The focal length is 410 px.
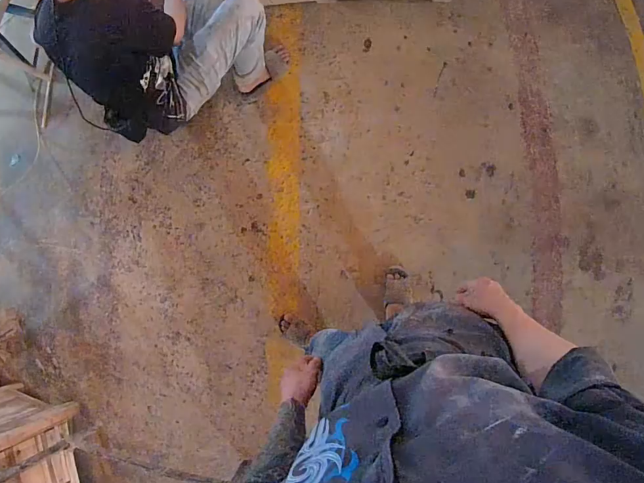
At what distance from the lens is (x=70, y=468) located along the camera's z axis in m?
1.448

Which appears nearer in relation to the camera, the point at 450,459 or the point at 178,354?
the point at 450,459

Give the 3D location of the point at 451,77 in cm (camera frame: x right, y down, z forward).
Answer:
(50.0, -61.3, 140.1)

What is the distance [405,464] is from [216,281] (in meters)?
1.303

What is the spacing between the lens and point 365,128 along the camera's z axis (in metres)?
1.438

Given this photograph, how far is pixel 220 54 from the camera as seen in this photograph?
1.058 meters

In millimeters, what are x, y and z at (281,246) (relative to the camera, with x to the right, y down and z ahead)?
(-143, 20, 1451)

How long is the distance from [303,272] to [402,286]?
351 mm

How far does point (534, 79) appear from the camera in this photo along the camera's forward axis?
135.7 cm

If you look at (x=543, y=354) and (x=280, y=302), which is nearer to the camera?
(x=543, y=354)

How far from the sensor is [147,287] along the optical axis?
59.97 inches

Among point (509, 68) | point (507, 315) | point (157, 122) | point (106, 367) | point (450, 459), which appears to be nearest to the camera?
point (450, 459)

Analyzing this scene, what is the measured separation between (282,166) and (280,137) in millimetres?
114

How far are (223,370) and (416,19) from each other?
157.9 centimetres

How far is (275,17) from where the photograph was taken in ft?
4.851

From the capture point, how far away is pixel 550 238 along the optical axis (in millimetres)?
1325

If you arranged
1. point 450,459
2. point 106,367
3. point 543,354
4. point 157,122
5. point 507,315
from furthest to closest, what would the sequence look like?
point 106,367 → point 157,122 → point 507,315 → point 543,354 → point 450,459

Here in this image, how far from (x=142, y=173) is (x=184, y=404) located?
964mm

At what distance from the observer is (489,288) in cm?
64.3

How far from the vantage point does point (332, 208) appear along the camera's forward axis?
1.428 meters

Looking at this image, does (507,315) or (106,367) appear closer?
(507,315)

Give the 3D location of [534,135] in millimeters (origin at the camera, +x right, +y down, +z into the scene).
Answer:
(814, -381, 1348)

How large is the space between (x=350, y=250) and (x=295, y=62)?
0.759 meters
